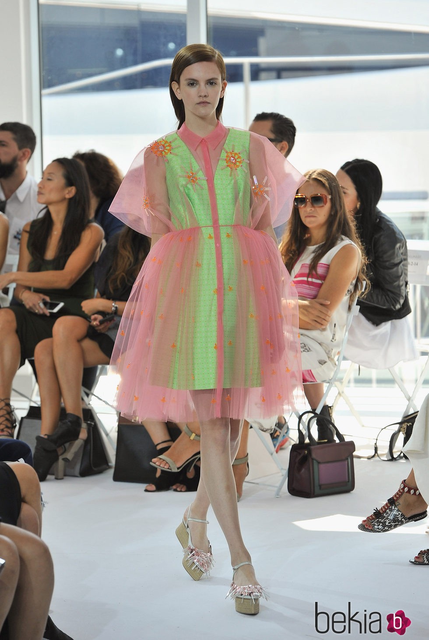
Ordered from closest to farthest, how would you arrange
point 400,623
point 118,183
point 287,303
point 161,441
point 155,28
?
1. point 400,623
2. point 287,303
3. point 161,441
4. point 118,183
5. point 155,28

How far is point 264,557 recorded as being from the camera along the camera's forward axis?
523 cm

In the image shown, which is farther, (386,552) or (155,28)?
(155,28)

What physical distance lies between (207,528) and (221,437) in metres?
1.15

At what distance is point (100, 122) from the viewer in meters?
11.7

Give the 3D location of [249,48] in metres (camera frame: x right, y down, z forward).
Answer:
(0.25, -1.93, 11.07)

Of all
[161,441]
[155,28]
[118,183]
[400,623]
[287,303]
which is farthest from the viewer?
[155,28]

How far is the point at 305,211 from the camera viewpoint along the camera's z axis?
7.40 meters

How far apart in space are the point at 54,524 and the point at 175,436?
128cm

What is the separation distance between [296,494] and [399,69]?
4.47 m

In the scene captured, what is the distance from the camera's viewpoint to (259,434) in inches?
267

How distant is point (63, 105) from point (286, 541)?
22.4ft

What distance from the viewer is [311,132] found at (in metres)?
10.8

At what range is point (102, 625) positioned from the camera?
422 centimetres

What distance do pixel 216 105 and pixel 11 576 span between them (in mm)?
2255

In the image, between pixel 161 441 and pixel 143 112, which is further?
pixel 143 112

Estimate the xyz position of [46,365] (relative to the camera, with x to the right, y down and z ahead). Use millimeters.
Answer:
(-821, 221, 7621)

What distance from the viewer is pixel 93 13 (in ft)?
38.3

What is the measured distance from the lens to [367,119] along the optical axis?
1055 cm

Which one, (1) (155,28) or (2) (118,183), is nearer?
(2) (118,183)

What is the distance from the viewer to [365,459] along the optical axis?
803 cm

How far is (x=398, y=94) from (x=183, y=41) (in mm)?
1729

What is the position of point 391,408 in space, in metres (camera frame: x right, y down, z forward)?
(1.18, 0.59, 10.44)
